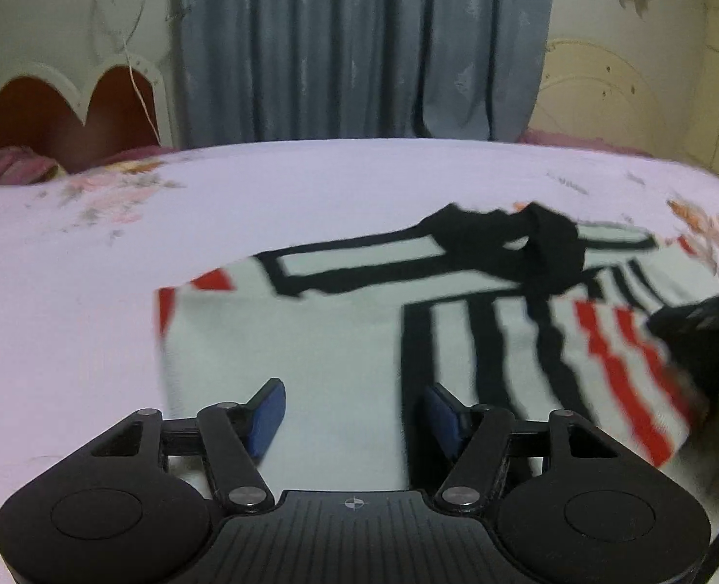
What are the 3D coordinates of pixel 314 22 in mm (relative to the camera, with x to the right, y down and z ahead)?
(-167, -1021, 1091)

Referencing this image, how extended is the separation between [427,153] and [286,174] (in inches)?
6.62

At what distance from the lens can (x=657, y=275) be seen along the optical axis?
0.748ft

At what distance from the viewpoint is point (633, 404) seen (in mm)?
138

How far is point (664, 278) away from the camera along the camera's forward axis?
226 mm

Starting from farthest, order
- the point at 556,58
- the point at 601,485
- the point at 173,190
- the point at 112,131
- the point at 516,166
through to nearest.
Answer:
the point at 556,58
the point at 112,131
the point at 516,166
the point at 173,190
the point at 601,485

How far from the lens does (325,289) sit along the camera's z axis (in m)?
0.20

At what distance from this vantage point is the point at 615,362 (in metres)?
0.16

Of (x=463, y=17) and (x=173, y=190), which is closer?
(x=173, y=190)

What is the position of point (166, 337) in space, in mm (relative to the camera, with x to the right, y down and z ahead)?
(-96, 22, 162)

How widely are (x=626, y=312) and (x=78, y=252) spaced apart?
0.40 meters

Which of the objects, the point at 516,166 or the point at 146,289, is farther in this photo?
the point at 516,166

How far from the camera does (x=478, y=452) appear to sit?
7.6cm

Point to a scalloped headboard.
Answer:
(63, 113)

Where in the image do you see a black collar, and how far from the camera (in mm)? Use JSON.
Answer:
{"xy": [515, 245], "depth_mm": 245}

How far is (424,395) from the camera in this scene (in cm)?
14.4

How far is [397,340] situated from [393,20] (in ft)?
4.78

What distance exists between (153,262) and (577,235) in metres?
0.32

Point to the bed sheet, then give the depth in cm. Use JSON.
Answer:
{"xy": [111, 283], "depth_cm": 19.1}

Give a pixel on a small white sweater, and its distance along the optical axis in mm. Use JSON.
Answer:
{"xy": [330, 347], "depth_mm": 167}

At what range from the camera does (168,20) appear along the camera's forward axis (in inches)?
37.32
